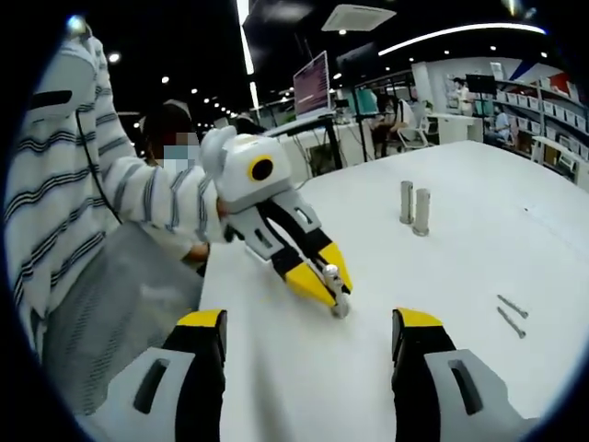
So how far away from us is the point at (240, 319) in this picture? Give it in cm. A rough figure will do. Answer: 20
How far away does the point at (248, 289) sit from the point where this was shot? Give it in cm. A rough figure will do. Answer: 24
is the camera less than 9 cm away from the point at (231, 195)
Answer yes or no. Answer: no
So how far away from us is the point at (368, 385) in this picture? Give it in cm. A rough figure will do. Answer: 11
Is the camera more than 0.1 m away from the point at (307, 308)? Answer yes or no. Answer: yes
